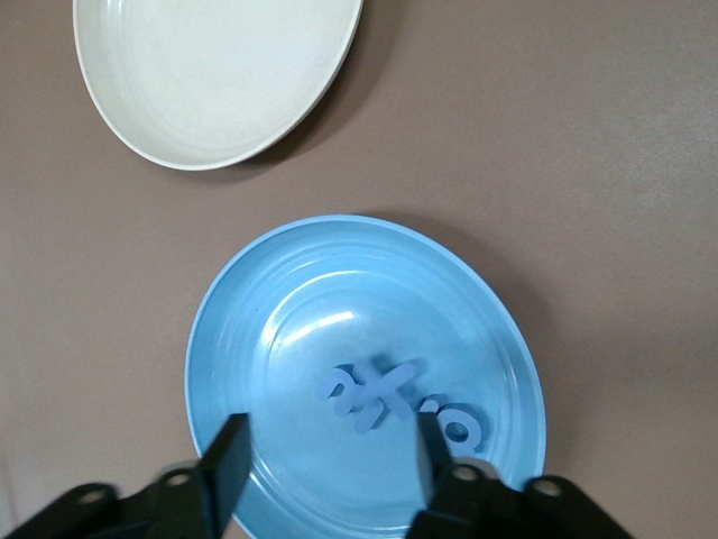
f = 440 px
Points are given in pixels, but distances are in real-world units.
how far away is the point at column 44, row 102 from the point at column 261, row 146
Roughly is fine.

22 cm

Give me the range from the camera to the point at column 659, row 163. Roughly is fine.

19 cm

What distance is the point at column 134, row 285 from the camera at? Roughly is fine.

31 cm

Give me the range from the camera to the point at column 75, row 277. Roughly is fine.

33 cm

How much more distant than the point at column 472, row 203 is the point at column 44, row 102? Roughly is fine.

11 cm

